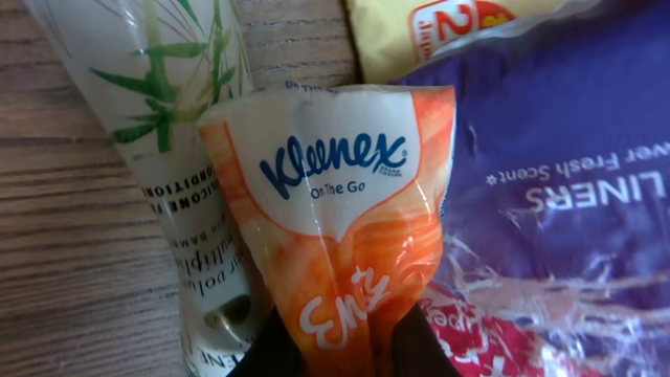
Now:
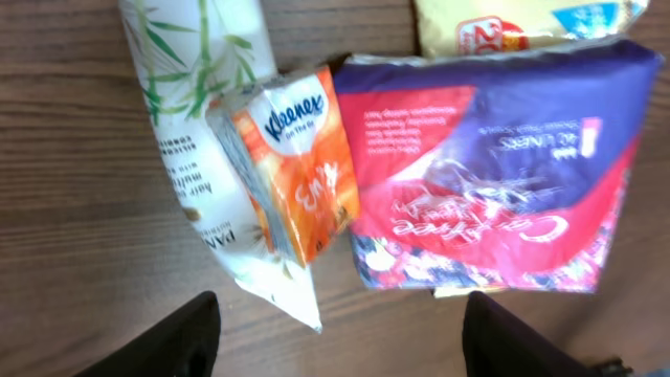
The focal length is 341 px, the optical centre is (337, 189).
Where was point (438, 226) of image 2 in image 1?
hidden
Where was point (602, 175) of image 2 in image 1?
out of view
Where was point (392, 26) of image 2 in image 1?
[310, 29]
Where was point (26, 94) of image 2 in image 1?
out of view
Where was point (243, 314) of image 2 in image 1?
out of view
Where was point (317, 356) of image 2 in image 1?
out of view
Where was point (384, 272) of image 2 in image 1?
out of view
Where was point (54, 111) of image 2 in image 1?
out of view
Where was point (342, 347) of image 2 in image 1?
out of view
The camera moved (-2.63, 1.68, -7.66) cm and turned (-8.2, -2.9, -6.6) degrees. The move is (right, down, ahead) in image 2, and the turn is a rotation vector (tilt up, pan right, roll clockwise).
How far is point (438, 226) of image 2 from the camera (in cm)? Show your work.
In image 1: hidden, so can't triangulate
Depth by eye ~ 16.3 cm
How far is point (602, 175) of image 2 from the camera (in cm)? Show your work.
In image 1: out of view, so can't triangulate
Depth by eye ~ 14.4 cm
